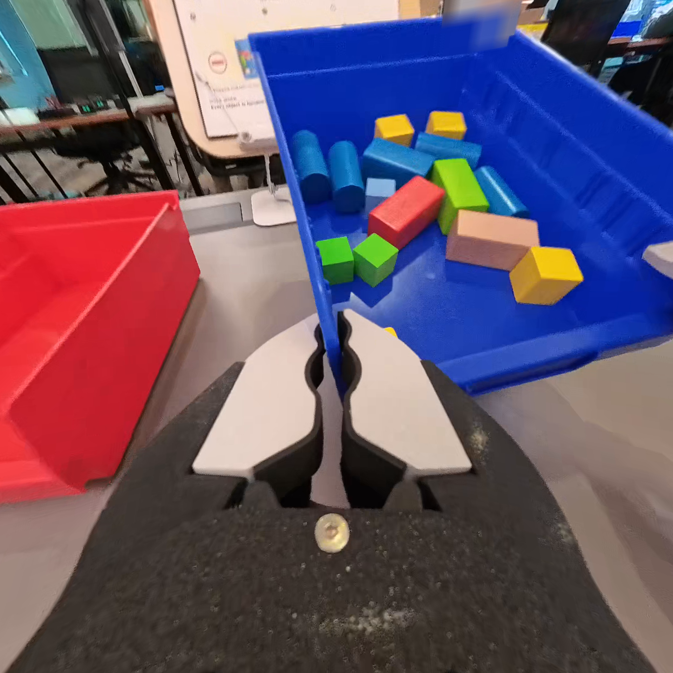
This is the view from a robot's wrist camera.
1. Looking at this photo, what's the depth of the red bin located at (73, 291)?
~37.4 cm.
2. which is nearer, the red block located at (404, 209) or the yellow cube located at (544, 274)
The yellow cube.
3. Please tell me the depth of the tan block located at (489, 238) as seen from the camera.
~20.6 cm.
